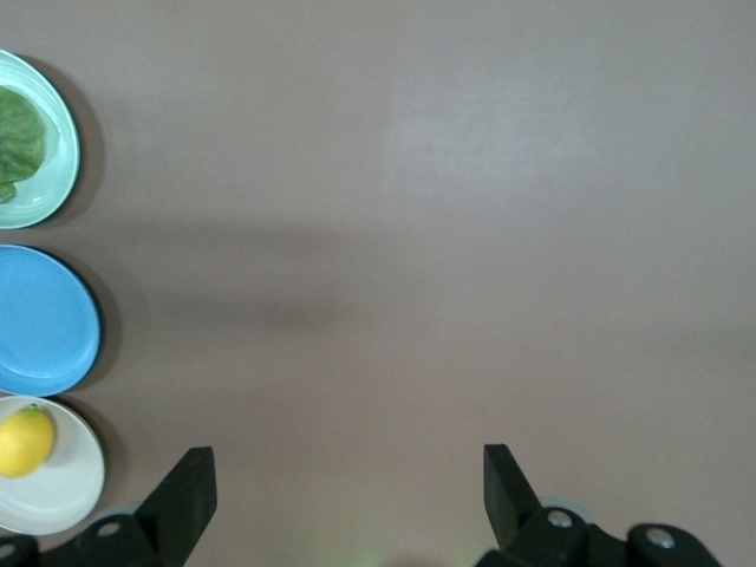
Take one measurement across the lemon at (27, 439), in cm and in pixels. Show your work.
True span ≈ 8.3 cm
Opposite edges: (27, 406), (27, 474)
Span in the image = 474 − 406 = 68 px
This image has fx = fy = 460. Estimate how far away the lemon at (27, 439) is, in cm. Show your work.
Distance = focal length × true span ÷ span in the image = 460 × 8.3 ÷ 68 = 56.1 cm
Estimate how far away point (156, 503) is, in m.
0.12
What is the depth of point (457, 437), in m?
0.60
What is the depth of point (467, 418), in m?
0.59
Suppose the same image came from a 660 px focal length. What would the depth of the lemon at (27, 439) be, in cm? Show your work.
Distance = focal length × true span ÷ span in the image = 660 × 8.3 ÷ 68 = 80.6 cm
